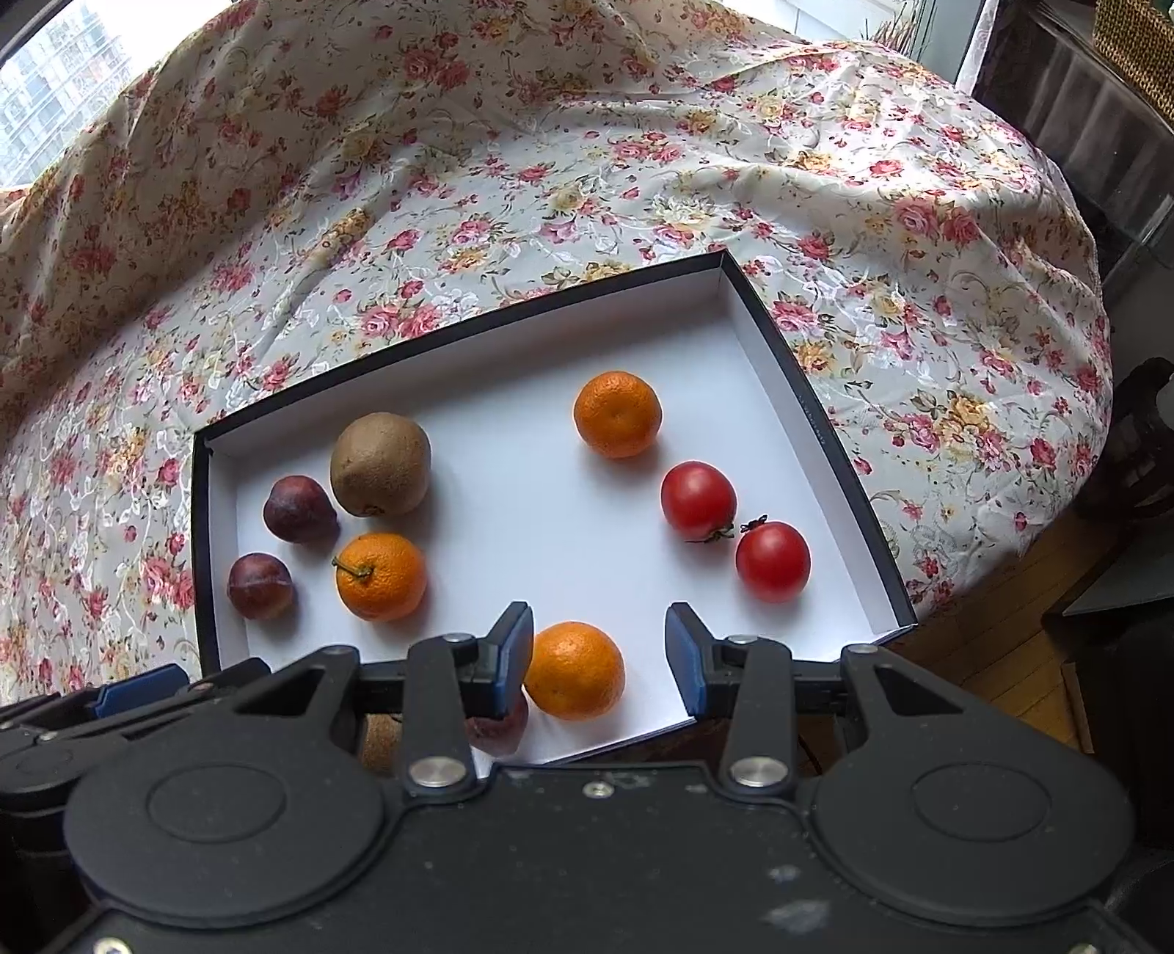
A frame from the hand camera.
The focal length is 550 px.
The photo shows the plum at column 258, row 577, relative to the black-rimmed white box at column 523, row 514, on the left.
Since the kiwi won't move, the orange at column 617, row 409 must go to the left in the image to meet it.
the on-screen vertical direction for getting the plum to the orange at column 617, row 409 is up
